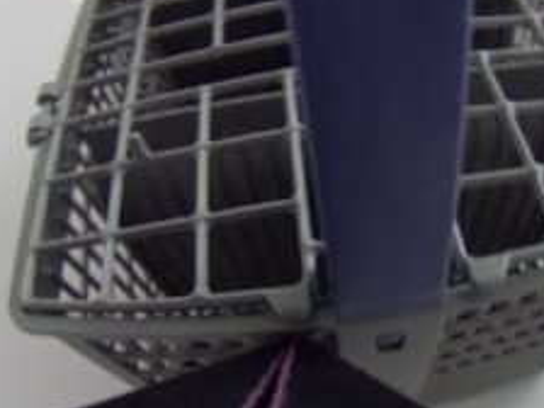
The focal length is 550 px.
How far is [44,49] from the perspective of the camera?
0.359 meters

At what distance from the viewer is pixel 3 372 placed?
0.740 feet

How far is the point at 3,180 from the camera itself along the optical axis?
29.3 centimetres

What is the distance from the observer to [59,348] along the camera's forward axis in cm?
22.8

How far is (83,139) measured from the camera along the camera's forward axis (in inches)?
5.62
